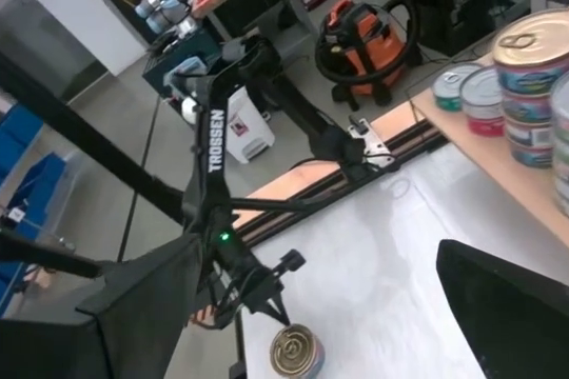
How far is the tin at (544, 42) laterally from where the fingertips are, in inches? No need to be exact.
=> 10 in to the right
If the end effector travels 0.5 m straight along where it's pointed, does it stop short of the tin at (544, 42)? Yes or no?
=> no
